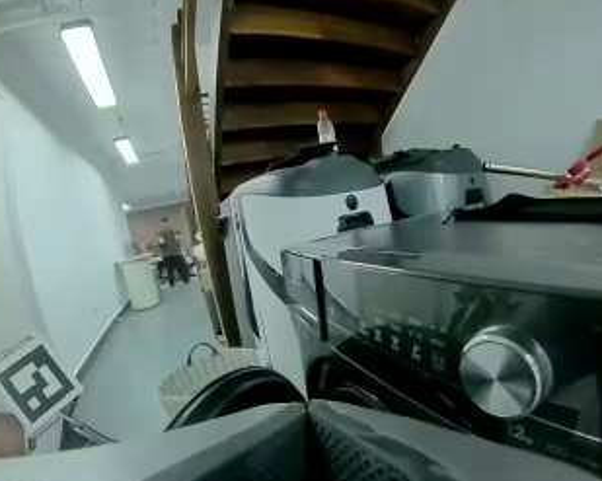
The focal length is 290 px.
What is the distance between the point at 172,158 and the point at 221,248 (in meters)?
2.847

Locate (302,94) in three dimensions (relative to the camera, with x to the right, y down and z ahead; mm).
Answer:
(8, -879, 1676)

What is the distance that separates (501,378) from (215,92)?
157.9cm

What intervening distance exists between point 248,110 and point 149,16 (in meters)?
1.196

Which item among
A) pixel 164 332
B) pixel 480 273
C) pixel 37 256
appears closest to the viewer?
pixel 480 273

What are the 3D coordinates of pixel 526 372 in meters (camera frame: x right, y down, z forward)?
(0.140, 0.081, 0.144)

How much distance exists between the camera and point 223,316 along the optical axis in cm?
185.3

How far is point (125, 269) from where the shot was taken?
3.572m

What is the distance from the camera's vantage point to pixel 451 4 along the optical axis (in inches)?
51.61

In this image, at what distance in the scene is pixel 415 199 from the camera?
1.301 metres

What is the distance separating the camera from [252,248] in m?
1.019

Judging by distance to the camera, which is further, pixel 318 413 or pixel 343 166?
pixel 343 166

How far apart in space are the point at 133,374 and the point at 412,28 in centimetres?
302.6

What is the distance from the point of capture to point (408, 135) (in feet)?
6.254

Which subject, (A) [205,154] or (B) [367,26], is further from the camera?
(A) [205,154]

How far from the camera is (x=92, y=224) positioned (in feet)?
10.279

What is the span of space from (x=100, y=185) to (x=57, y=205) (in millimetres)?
1582

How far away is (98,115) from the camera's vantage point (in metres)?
2.980

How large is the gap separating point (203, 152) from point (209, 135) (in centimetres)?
11.7

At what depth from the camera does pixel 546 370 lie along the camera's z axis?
140 millimetres

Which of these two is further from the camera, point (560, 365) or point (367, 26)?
point (367, 26)

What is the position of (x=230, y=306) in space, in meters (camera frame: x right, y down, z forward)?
(-0.459, 0.430, 1.864)

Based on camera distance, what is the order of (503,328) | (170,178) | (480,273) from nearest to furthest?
(503,328) < (480,273) < (170,178)
